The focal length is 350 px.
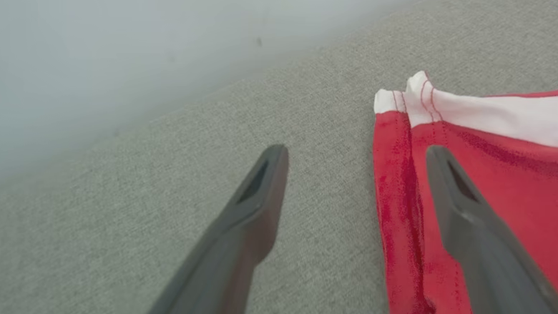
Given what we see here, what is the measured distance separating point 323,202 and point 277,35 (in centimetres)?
28.4

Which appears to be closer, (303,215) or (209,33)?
(303,215)

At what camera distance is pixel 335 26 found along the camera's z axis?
1.418ft

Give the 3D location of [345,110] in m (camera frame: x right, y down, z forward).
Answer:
(0.042, -0.030, 0.214)

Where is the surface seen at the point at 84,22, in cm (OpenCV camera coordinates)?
(-16.0, -11.2, 31.1)

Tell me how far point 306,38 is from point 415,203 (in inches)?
12.58

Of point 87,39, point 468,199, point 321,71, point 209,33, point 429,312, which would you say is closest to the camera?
point 468,199

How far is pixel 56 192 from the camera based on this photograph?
207 millimetres

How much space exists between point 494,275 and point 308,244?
105 millimetres

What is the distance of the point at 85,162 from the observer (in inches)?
8.65

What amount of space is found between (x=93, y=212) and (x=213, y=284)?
14.5 cm

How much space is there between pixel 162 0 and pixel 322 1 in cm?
17.7

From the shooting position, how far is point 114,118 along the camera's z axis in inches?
15.08

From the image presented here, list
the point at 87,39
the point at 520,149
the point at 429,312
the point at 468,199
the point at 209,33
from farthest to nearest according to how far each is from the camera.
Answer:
the point at 209,33 > the point at 87,39 > the point at 520,149 > the point at 429,312 > the point at 468,199

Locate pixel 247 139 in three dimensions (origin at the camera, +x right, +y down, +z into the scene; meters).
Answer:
(-0.018, -0.011, 0.210)

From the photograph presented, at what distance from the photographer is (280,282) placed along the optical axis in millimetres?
152

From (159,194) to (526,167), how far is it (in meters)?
0.185

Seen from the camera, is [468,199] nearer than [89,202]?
Yes

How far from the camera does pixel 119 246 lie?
177 millimetres

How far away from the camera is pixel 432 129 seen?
0.173 metres

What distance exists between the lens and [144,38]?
1.125ft

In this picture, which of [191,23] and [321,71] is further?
[191,23]

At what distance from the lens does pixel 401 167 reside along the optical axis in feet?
0.557
